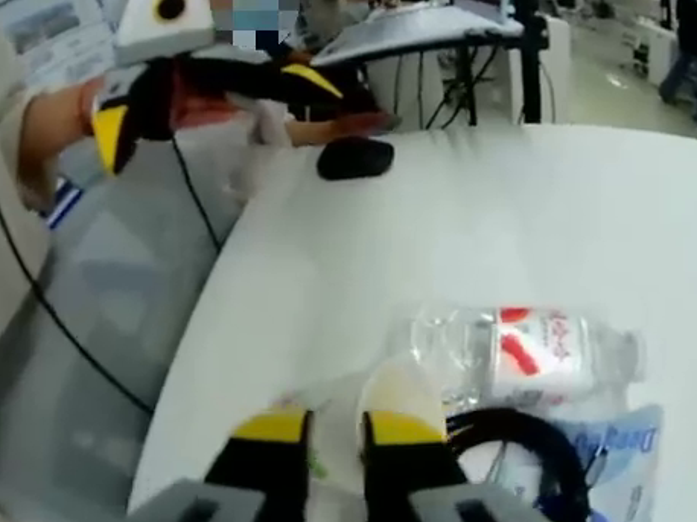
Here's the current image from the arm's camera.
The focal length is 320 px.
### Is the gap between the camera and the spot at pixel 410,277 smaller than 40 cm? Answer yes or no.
yes

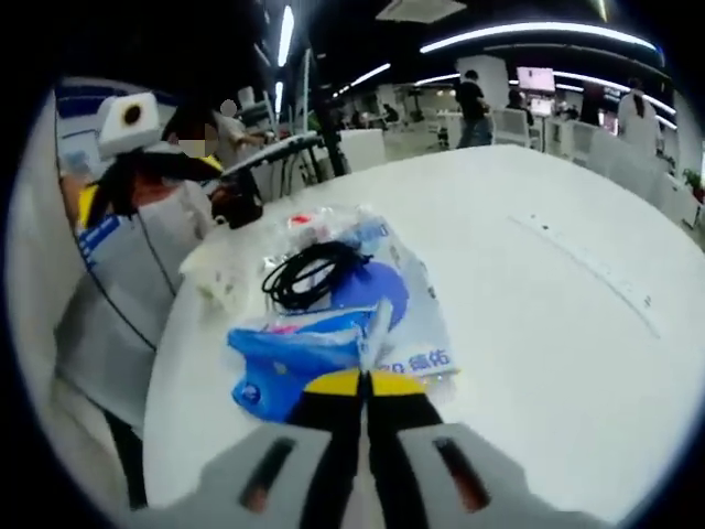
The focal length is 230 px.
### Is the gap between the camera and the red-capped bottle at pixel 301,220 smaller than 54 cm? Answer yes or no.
yes

